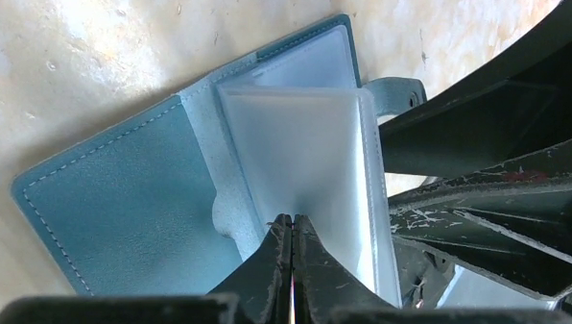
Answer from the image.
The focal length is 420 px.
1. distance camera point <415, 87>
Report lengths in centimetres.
20.6 cm
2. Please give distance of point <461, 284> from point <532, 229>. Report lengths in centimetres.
27.7 cm
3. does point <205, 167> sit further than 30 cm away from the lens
no
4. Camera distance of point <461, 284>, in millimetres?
384 mm
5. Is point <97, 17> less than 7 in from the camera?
yes
